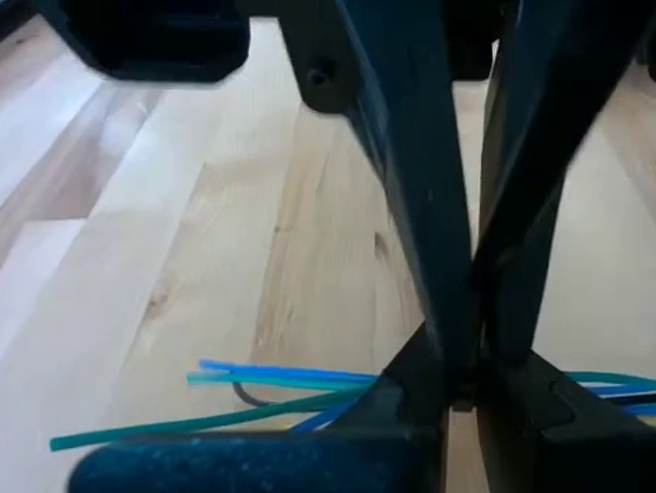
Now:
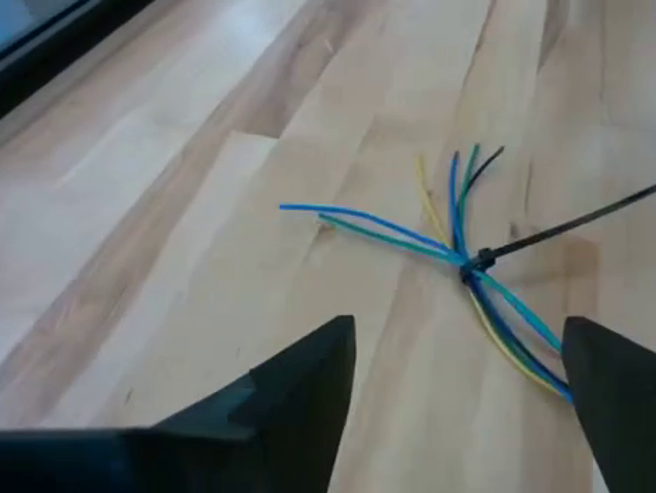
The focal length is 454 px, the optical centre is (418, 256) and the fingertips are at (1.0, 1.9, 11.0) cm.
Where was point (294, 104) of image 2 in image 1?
[103, 179]
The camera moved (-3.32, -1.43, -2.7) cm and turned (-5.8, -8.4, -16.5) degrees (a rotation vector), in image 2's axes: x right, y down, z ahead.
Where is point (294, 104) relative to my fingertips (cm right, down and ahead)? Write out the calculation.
Same point in image 1: (103, 179)
Lens distortion: small
Without the rotation = (103, 179) rotated by (5.8, 8.4, 16.5) degrees = (223, 66)
Parallax in x = 223 - 294 = -71 px
Pixels from centre = 223 - 418 = -195 px
Depth = (focal length × move right - pixels from centre × move ahead) / parallax = (454 × (-3.32) - (-195) × (-2.7)) / (-71) = (-1507.28 - 526.5) / (-71) = -2033.78 / (-71) = 28.6 cm
Right of the camera = (x - centre x) × depth / focal length = (294 - 418) × 28.6 / 454 = -7.8 cm
Down from the camera = (y - centre y) × depth / focal length = (104 - 256) × 28.6 / 454 = -9.6 cm
Offset = (right, down, depth) - fingertips = (-7.8, -9.6, 28.6) - (1.0, 1.9, 11.0) = (-8.8, -11.5, 17.6) cm
Would the fingertips close on that exact spot? no
